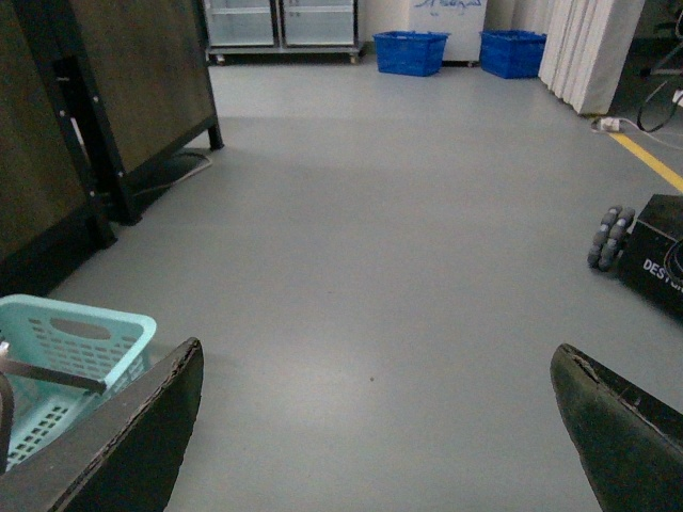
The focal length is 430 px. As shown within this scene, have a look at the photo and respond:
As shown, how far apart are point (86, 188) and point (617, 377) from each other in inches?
47.69

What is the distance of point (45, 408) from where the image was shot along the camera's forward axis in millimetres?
684

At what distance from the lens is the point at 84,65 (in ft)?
3.329

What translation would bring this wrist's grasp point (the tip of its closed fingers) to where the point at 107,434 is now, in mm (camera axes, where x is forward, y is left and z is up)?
(-33, 46, -5)

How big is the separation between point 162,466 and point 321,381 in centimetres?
69.8

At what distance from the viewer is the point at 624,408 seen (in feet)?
0.250

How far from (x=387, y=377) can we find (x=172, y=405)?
28.17 inches

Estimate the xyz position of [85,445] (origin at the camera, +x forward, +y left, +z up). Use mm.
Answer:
(66, 40, -29)

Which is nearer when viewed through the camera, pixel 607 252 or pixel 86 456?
pixel 86 456

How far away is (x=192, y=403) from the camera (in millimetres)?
92

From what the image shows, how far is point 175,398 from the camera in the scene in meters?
0.083

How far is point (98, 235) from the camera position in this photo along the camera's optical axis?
1120 millimetres

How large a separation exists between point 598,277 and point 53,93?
1.338m

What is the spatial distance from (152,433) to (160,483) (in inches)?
0.53

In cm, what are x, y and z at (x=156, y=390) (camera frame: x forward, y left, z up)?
(7.8, 3.4, -2.4)

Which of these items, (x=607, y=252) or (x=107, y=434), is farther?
(x=607, y=252)

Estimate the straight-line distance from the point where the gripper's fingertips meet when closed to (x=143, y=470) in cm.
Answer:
5.2

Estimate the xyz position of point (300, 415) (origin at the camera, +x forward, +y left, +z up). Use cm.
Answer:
(69.9, 6.8, -25.5)

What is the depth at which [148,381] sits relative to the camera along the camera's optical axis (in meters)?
0.079

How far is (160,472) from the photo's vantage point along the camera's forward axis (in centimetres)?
8.1

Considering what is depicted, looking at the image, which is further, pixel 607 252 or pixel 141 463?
pixel 607 252

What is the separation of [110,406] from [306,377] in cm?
71.7

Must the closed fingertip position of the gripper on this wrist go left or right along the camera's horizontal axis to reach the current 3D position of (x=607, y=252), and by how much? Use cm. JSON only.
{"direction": "right", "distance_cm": 64.2}

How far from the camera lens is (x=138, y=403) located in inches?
2.94
